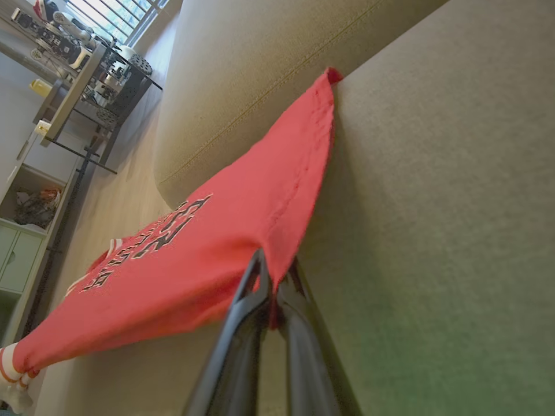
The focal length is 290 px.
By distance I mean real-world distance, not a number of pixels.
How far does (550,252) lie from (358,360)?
83 mm

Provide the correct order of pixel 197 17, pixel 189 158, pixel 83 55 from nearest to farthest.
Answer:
pixel 189 158 → pixel 197 17 → pixel 83 55

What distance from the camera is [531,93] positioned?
5.14 inches

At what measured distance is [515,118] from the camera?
0.130 metres

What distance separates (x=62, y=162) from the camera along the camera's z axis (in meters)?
2.284

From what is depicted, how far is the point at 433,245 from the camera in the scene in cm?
12.6

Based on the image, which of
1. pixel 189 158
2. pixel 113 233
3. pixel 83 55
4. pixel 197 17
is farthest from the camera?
pixel 83 55

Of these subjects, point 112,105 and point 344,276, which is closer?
point 344,276

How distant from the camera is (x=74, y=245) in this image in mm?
1975

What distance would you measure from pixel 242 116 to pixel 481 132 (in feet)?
1.124

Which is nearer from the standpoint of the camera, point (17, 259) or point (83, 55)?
point (17, 259)

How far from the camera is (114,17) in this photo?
3.177 metres

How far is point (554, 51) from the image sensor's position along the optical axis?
133 millimetres

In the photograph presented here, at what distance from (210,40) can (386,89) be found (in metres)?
0.496

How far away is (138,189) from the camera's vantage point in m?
1.591

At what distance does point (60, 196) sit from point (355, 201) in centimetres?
267.5

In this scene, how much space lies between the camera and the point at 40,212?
6.873ft

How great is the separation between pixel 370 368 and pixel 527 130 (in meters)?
0.122

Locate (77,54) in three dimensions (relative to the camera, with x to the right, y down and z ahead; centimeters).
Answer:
(-162.0, -124.9, 231.1)

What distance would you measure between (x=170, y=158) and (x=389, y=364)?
0.487 metres

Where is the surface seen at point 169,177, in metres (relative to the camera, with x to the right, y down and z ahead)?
(-0.197, -0.055, 0.518)

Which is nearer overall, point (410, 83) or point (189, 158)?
point (410, 83)

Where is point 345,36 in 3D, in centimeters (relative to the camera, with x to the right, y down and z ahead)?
(8.2, -20.7, 36.1)
